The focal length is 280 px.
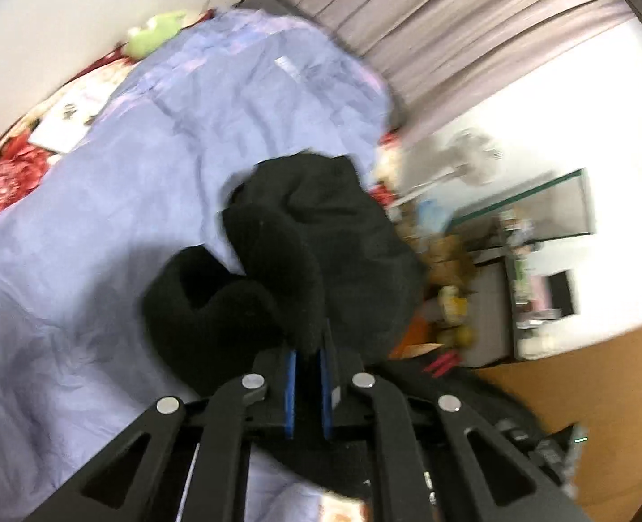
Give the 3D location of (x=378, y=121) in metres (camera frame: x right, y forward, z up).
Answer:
(0.268, 1.122, 0.629)

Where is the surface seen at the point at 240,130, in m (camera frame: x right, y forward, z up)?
(-0.187, 0.583, 0.310)

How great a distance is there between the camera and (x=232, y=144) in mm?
542

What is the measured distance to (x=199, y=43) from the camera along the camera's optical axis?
0.584 metres

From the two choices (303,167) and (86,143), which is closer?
(86,143)

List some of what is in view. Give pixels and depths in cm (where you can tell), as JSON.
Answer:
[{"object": "black garment", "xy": [273, 279]}, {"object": "lilac sheet", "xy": [85, 252], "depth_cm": 28.7}]

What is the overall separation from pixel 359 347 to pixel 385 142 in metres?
1.093

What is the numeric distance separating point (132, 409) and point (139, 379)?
1.92 inches

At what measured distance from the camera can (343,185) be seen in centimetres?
53.7

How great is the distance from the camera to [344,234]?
0.518m

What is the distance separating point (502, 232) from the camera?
1523 millimetres

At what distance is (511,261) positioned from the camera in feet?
4.658

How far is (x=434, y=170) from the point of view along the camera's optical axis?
161.7cm

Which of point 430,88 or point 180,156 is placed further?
point 430,88

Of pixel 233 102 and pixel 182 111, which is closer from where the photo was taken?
pixel 182 111

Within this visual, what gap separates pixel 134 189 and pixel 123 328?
22.1cm

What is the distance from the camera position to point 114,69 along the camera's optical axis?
1.501ft

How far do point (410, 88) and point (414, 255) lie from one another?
111.0 cm
